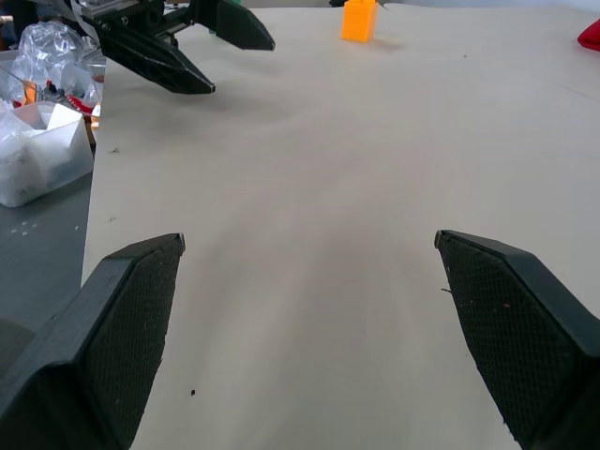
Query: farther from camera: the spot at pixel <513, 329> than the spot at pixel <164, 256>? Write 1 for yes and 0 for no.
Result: 0
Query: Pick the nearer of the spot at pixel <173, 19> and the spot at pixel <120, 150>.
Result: spot at pixel <120, 150>
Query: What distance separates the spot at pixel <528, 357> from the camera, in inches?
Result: 2.6
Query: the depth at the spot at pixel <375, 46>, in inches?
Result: 16.6
